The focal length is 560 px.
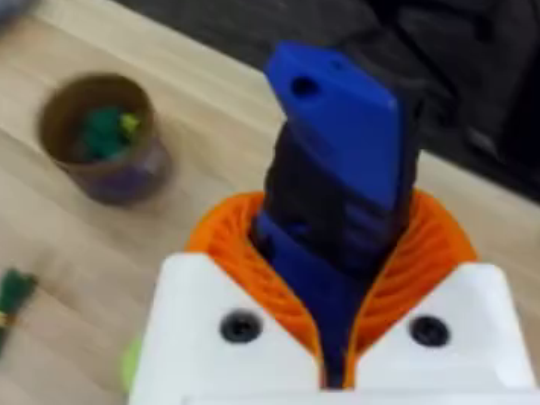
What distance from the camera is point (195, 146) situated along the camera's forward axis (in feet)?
2.573

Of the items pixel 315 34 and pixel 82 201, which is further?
pixel 315 34

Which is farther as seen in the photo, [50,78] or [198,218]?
[50,78]

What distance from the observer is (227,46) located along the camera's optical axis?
6.915ft

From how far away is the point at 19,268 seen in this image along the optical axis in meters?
0.706

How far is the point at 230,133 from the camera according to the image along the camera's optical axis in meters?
0.792

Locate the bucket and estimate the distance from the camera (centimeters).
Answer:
(107,139), 72.6 centimeters

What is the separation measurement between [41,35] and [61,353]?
51.6cm

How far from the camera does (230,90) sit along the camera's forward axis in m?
0.831

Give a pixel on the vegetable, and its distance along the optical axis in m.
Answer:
(5,308), 0.663 m

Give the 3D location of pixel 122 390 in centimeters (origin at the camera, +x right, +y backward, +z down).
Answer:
(-15.9, -62.9, 20.4)

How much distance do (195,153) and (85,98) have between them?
0.155m

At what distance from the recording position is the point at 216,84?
2.744ft

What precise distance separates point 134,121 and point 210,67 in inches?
7.56

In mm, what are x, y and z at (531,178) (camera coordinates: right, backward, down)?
(790, -1621, -71)

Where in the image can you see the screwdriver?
(335,177)

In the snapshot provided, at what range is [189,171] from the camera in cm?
76.5

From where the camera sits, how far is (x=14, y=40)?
898 millimetres

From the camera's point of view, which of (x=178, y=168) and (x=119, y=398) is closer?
(x=119, y=398)

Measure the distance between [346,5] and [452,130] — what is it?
2.415 feet
